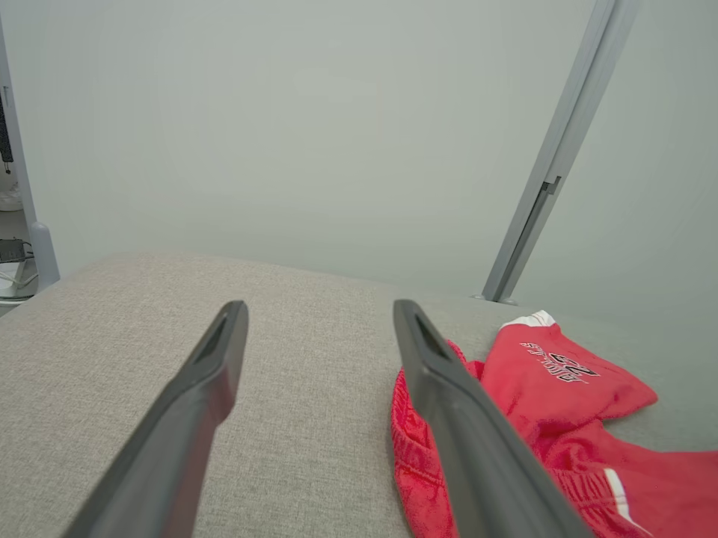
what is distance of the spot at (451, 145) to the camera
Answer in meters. Around 0.673 m
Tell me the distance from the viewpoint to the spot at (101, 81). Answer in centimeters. Around 61.3 cm
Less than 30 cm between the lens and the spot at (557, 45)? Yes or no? No
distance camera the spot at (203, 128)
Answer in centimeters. Around 65.2 cm
